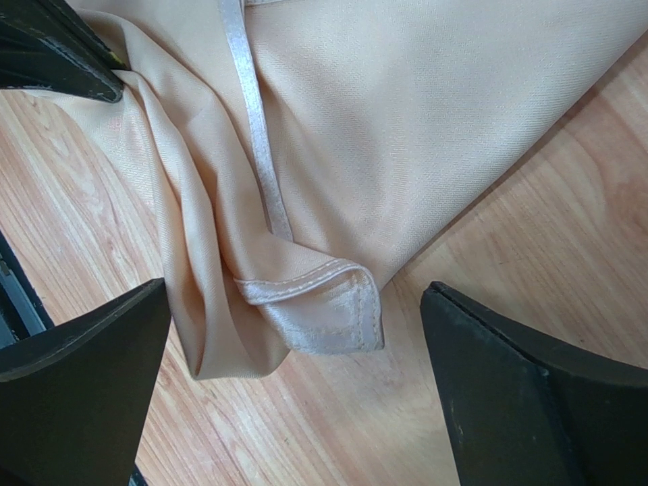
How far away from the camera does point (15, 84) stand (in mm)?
159

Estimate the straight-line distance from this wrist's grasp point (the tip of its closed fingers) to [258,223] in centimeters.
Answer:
2.8

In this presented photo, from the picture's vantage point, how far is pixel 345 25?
152 mm

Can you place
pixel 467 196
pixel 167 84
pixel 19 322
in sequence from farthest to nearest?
1. pixel 19 322
2. pixel 167 84
3. pixel 467 196

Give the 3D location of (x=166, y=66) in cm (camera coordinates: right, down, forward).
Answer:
(-6.3, -7.1, 17.0)

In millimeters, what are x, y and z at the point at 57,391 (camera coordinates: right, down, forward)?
(-50, 28, 78)

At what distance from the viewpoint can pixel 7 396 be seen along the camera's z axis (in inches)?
2.52

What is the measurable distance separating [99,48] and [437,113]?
0.431 ft

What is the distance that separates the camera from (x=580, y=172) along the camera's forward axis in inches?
5.30

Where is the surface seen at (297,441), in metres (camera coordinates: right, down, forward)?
(-0.012, 0.088, 0.192)

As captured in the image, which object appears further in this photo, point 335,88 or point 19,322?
point 19,322

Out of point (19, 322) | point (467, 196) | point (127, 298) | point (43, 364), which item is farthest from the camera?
point (19, 322)

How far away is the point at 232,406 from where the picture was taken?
203 mm

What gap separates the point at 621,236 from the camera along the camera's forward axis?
0.134m

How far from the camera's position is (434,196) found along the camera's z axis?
14.7cm

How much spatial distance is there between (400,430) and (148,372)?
0.100 m

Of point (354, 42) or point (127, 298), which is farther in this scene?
point (354, 42)

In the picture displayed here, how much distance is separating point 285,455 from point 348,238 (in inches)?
4.22

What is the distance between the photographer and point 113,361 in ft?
0.336

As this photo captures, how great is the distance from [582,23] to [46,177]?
246mm

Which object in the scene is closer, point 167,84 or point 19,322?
point 167,84

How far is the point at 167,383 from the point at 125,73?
149 millimetres

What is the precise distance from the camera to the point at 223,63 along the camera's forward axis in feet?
0.556

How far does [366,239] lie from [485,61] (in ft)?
0.224

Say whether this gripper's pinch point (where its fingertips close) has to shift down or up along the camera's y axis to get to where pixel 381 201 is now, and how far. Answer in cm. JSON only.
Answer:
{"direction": "up", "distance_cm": 3.1}

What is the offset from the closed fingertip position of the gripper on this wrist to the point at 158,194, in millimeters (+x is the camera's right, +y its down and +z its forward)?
(-48, -34, 2)

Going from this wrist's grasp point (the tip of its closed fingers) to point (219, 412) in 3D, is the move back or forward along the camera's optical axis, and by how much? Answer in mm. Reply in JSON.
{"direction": "forward", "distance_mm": 58}
